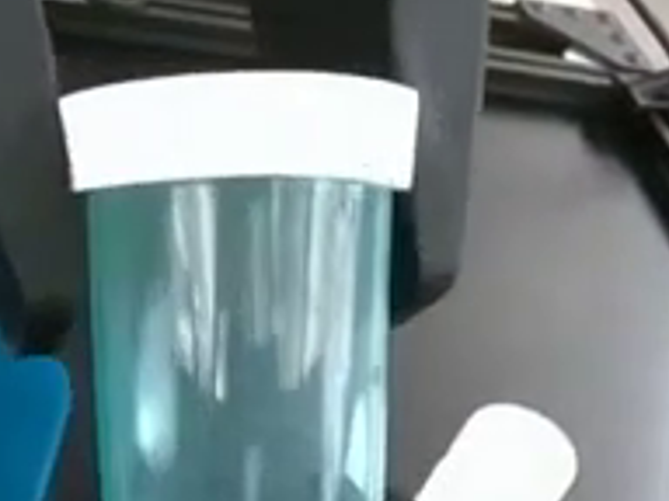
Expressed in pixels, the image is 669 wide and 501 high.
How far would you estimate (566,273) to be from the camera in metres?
0.50

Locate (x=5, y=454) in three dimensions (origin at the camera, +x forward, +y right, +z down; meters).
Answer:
(0.290, -0.088, 0.054)

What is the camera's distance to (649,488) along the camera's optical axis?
412mm

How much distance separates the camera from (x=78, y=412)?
13.90 inches

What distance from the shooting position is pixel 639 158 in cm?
59.1

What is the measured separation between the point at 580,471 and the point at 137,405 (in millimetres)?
349

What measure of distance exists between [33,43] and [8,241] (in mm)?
14

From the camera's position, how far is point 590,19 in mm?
656

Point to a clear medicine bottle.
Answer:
(231, 419)

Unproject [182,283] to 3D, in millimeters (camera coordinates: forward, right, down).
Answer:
(78, -11, 2)

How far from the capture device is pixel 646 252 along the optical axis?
52.8 centimetres

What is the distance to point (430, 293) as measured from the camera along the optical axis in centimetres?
9.0

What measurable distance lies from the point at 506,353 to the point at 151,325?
14.75 inches

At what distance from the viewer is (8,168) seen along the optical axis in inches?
3.01
